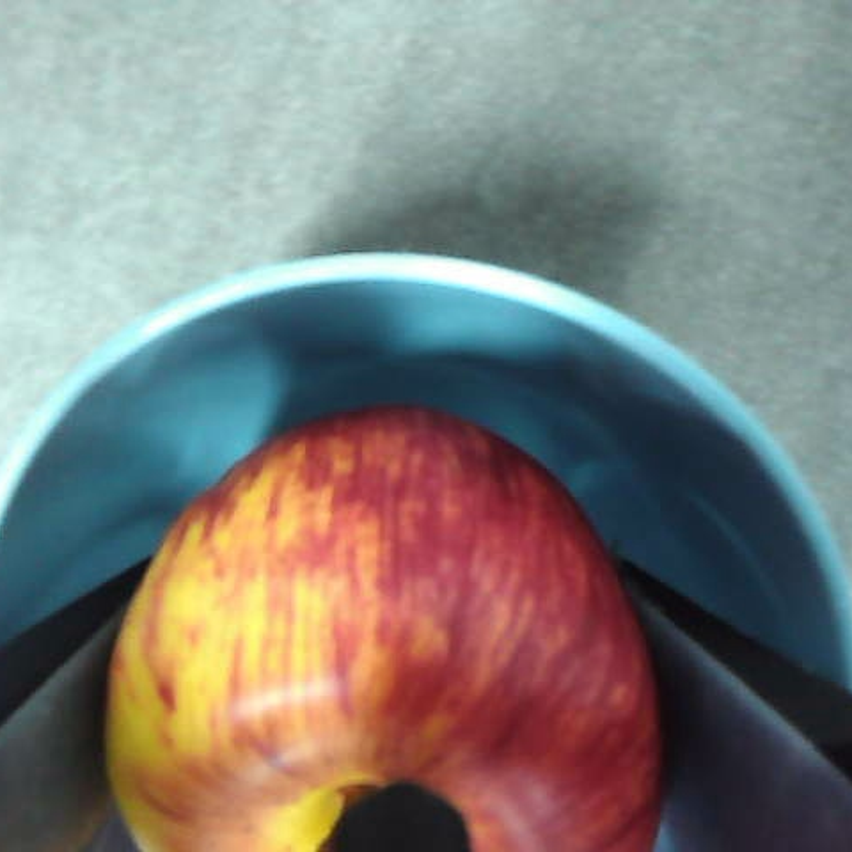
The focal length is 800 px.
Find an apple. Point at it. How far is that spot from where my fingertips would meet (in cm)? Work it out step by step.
Where the fingertips would meet: pixel (389, 577), depth ≈ 13.4 cm
Apple: pixel (389, 604), depth ≈ 8.3 cm
Ahead = object depth − fingertip depth = 8.3 − 13.4 = -5.1 cm
Right of the fingertips ≈ 0.0 cm
Down from the fingertips ≈ -0.7 cm
Total distance = √(ahead² + right² + down²) = √((-5.1)² + 0.0² + (-0.7)²) = 5.1 cm
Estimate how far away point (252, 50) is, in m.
0.147
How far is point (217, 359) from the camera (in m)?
0.120
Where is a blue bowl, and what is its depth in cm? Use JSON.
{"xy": [678, 474], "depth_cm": 13.0}
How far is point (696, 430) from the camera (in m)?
0.107
